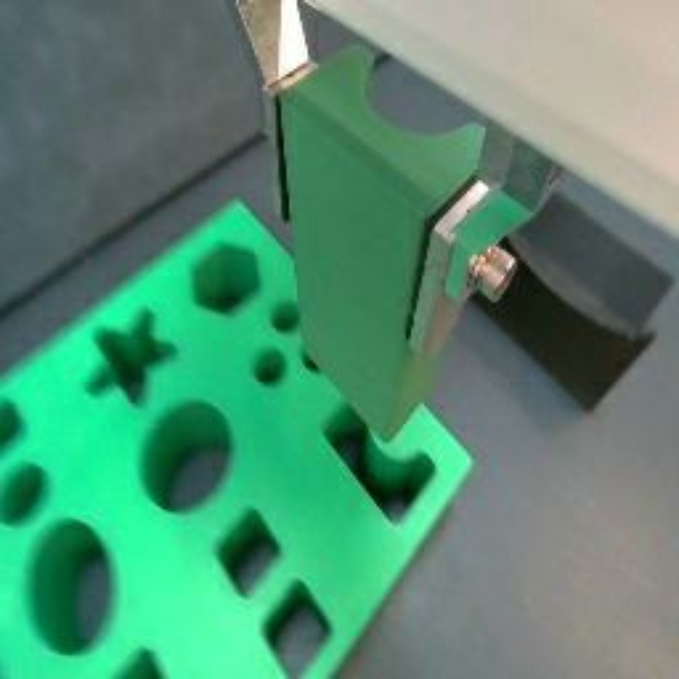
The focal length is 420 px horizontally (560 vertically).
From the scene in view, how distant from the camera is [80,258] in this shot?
0.372 metres

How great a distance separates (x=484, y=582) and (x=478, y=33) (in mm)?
255

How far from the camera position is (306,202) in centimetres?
14.4

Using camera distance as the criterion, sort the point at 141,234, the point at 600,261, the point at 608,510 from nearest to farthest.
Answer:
the point at 608,510 < the point at 600,261 < the point at 141,234

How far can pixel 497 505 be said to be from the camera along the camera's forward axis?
283 mm

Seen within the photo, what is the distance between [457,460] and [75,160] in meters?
0.362

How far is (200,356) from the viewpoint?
0.272 metres

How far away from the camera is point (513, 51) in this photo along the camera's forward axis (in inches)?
2.66

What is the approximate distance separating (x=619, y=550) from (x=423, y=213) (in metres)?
0.266

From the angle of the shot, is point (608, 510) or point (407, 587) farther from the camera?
point (608, 510)

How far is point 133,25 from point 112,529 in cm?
32.8

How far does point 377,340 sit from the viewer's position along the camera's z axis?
0.150 meters

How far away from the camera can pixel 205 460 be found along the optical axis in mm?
292

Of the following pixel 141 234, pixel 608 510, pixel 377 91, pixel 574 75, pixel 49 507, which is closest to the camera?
pixel 574 75

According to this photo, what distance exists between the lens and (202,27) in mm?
400

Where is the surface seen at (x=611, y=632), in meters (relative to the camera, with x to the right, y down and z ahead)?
(0.170, 0.132, 0.250)

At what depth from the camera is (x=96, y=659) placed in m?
0.197

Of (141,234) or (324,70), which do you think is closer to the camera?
(324,70)

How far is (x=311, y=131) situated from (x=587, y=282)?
327 mm

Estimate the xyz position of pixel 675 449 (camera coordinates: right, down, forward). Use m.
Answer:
(0.251, 0.059, 0.301)

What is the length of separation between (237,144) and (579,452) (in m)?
0.382

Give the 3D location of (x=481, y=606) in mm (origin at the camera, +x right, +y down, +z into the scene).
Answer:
(93, 123, 256)

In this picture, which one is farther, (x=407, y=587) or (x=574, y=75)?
(x=407, y=587)
